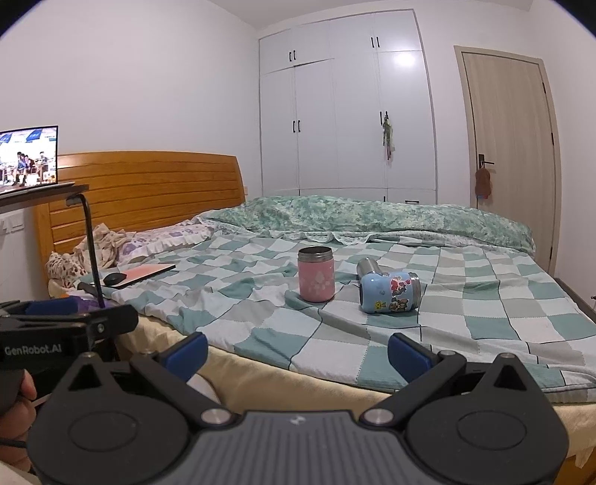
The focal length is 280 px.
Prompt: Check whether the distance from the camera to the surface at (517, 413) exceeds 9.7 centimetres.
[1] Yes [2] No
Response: 2

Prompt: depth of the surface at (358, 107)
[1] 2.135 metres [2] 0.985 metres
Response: 1

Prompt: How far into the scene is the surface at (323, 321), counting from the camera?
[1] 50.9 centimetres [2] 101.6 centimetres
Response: 1

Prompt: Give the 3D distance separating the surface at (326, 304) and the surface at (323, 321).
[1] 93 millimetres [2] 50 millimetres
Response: 1

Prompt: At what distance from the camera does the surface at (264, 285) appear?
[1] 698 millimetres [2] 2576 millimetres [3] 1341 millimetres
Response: 1

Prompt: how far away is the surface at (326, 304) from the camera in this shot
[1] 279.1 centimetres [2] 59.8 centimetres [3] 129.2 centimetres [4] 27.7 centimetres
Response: 2

